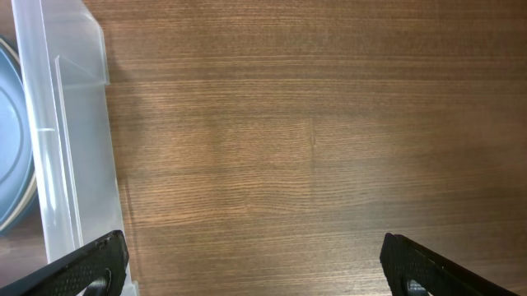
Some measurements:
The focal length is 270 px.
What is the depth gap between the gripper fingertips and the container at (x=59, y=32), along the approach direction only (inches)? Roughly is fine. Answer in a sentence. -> Along the tool axis, the container at (x=59, y=32) sits beyond the tool tip by 4in.
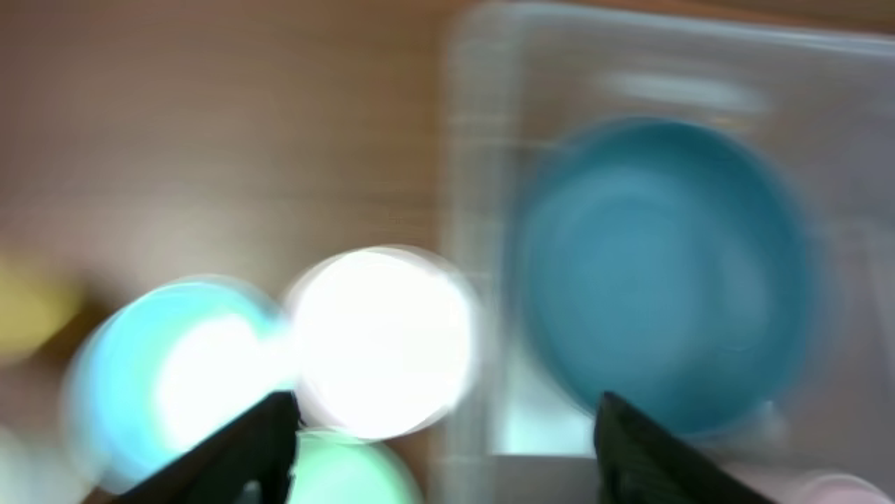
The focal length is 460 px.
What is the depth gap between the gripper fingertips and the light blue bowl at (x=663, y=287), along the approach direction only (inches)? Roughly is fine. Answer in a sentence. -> Along the tool axis, the light blue bowl at (x=663, y=287) sits beyond the tool tip by 8in.
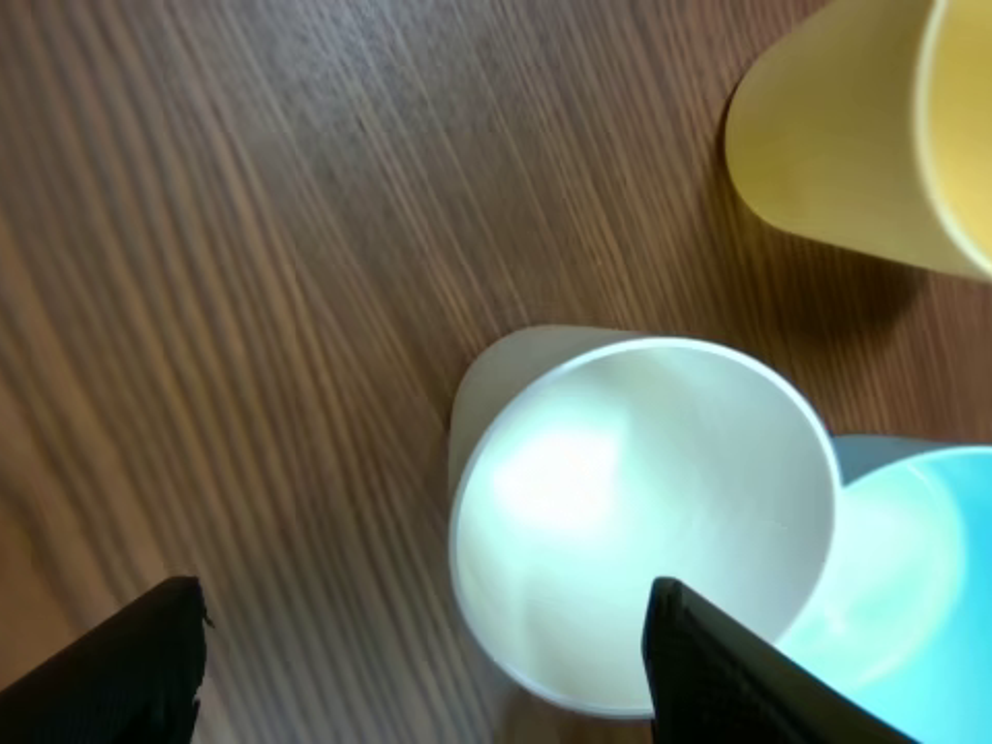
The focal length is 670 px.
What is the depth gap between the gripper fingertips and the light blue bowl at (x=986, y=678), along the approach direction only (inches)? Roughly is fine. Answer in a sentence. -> Along the tool axis, the light blue bowl at (x=986, y=678) sits beyond the tool tip by 3in.
